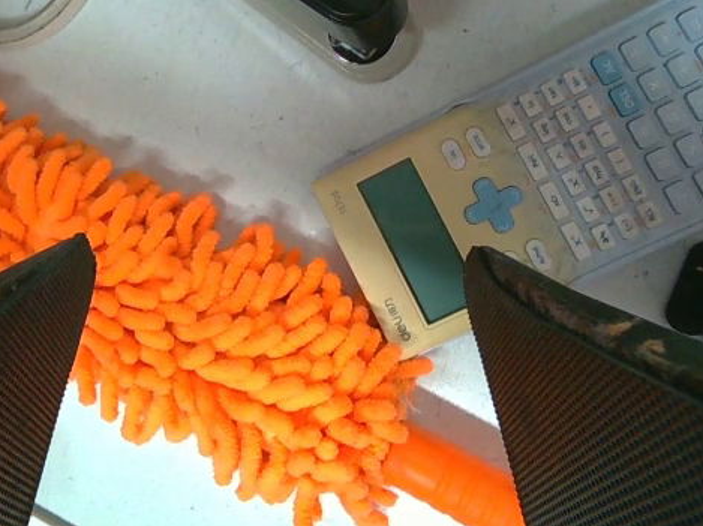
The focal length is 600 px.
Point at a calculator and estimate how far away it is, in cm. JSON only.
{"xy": [624, 143], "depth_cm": 21.2}
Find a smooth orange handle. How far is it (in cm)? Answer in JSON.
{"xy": [430, 468], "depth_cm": 21.5}
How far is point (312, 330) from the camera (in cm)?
21.8
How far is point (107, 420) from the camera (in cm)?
23.7
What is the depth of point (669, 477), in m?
0.07
